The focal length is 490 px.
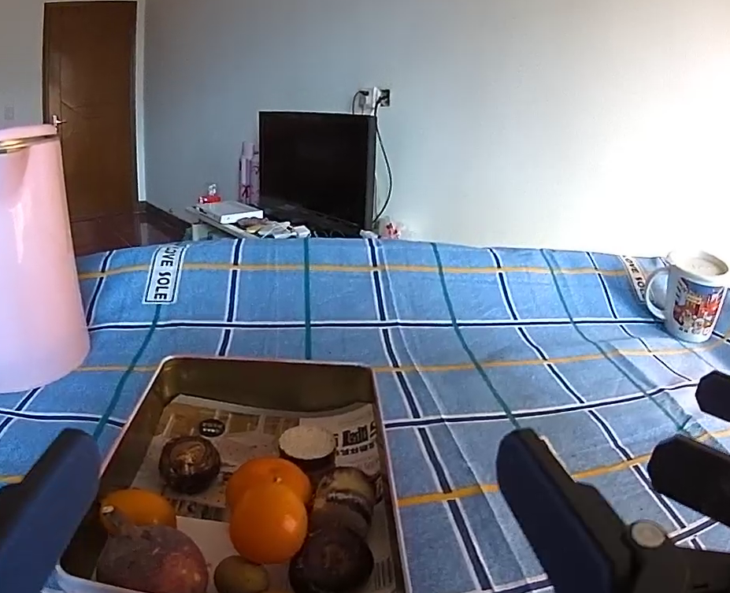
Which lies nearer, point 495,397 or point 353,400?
point 353,400

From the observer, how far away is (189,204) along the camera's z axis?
3411mm

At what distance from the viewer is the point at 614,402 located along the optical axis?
38.4 centimetres

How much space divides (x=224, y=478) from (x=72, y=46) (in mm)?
4457

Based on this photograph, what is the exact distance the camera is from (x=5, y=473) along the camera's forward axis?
8.93 inches

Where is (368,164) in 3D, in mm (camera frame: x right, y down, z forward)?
(21, -477, 1713)

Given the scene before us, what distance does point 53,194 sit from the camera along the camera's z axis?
324 millimetres

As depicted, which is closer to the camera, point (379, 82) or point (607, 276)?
point (607, 276)

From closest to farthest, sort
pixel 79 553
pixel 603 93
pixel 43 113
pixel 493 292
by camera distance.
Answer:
pixel 79 553, pixel 493 292, pixel 603 93, pixel 43 113

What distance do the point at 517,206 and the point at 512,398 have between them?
1230 millimetres

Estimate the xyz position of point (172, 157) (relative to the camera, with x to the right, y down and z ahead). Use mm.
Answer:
(-1514, -1128, 3521)

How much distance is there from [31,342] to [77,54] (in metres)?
4.28

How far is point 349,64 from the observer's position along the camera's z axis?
1.90m

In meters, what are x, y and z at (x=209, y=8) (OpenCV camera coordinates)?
(-0.976, -1.938, 2.677)

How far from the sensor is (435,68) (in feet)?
5.22

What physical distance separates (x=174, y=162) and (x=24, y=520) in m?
3.90

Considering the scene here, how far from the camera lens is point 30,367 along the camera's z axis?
0.32 meters

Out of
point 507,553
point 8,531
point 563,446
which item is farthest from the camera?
point 563,446

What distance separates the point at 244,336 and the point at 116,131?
167.69 inches

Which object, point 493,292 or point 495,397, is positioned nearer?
point 495,397

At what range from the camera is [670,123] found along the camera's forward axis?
3.457ft

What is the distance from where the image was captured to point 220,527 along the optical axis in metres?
0.23

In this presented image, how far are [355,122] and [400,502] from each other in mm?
1626
